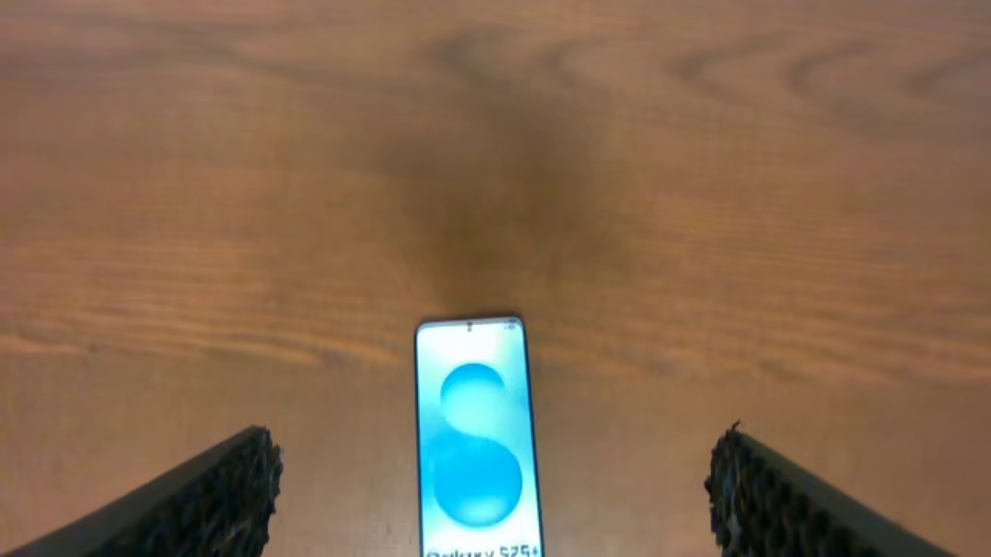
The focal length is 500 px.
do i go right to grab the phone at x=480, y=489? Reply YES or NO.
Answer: NO.
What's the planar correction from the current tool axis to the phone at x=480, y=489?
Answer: 11 mm left and 186 mm down.
